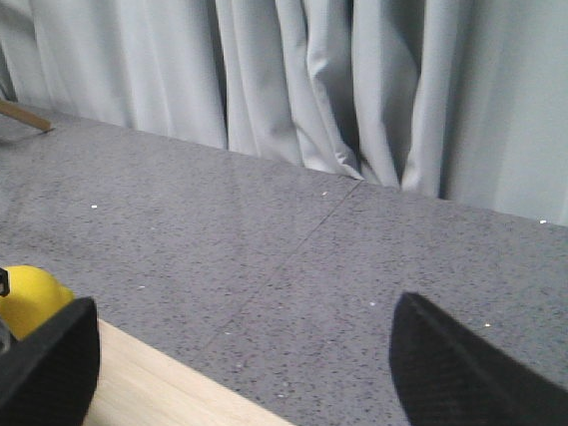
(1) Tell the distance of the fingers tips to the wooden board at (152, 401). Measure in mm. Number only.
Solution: 228
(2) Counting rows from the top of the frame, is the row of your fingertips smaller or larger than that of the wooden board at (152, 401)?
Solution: smaller
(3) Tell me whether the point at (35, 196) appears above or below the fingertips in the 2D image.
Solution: above
